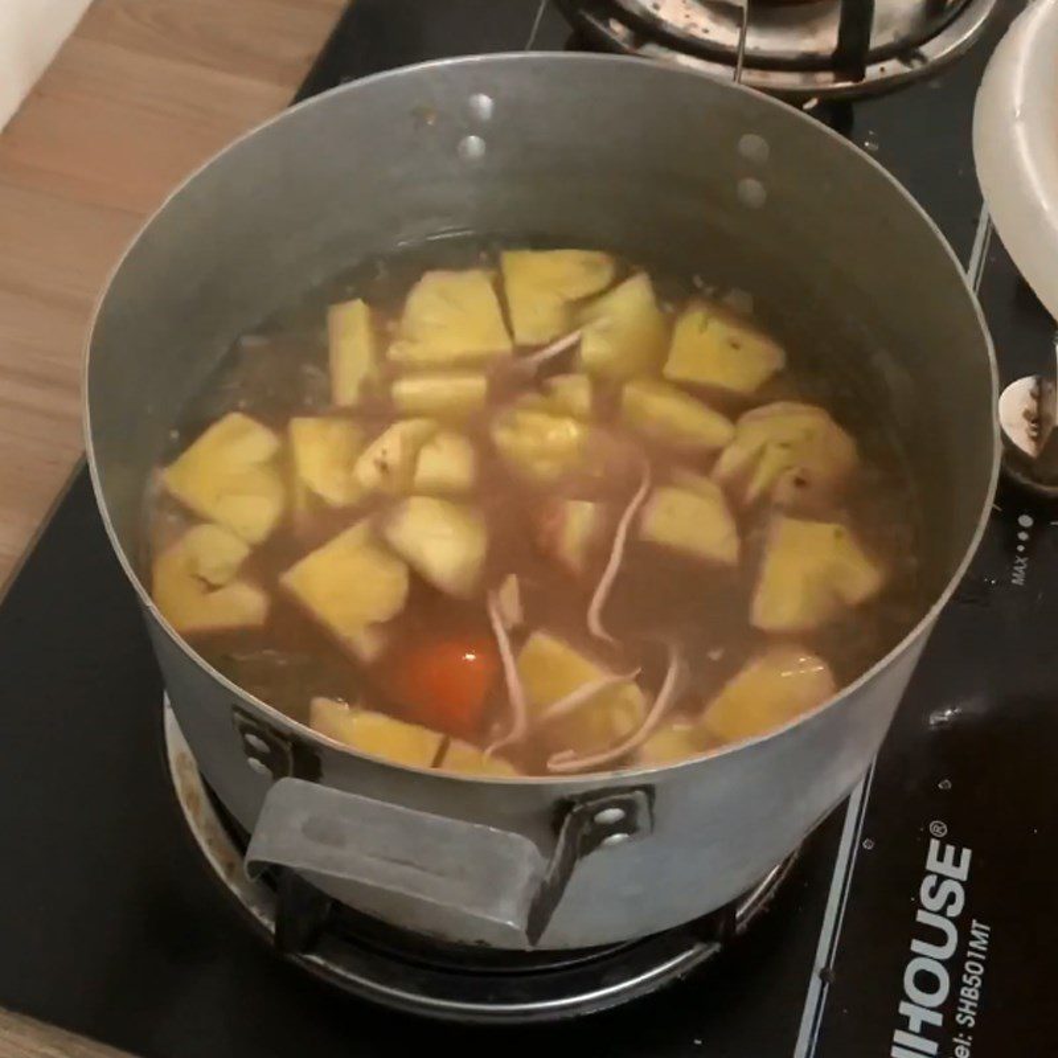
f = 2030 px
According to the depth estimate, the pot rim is 0.43 metres from the camera.
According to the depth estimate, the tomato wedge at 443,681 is 0.55 metres from the camera.
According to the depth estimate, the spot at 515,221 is 0.65 metres from the camera.
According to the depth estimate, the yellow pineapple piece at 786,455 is 0.60 metres from the camera.
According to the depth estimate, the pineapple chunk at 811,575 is 0.57 metres from the camera.
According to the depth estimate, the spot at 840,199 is 0.57 metres from the camera.
